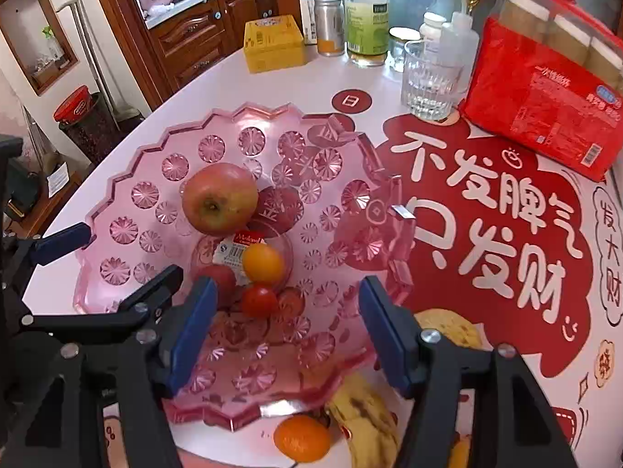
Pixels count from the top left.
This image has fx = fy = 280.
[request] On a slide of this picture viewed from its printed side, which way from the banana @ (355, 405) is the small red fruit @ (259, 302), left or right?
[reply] left
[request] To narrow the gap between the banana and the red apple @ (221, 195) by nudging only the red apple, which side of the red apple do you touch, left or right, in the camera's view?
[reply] left
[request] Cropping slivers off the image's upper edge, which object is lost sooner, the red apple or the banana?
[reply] the red apple
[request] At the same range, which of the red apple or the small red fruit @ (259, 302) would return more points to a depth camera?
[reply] the red apple
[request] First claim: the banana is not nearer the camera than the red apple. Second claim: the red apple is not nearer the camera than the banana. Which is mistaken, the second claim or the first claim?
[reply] the first claim
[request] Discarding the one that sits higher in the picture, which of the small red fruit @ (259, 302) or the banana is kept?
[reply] the banana
